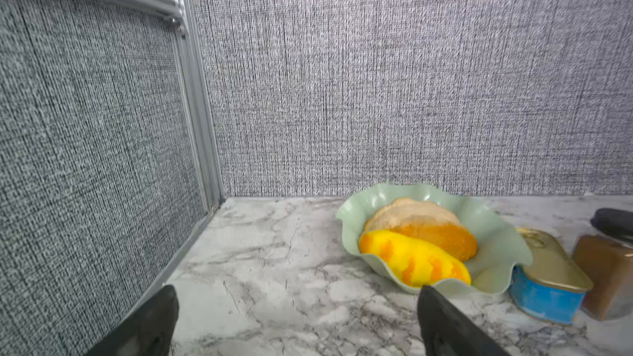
tool tip to the lid at (554,270), distance please
13.3 inches
